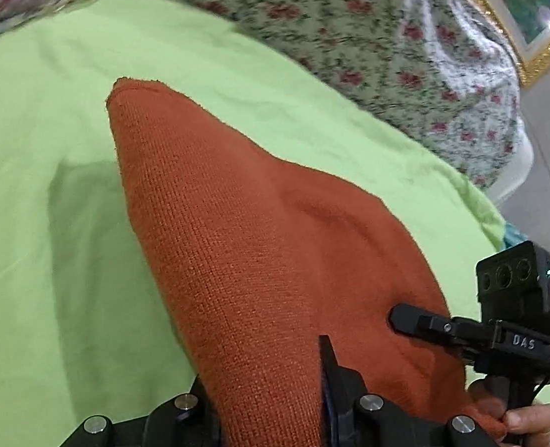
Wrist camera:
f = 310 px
the point at (96, 236) depth = 17 cm
foreground pick, the point at (437, 84) vs the point at (528, 197) = The point at (437, 84)
estimated 3D distance, the point at (359, 63) to the point at (528, 197) = 143 cm
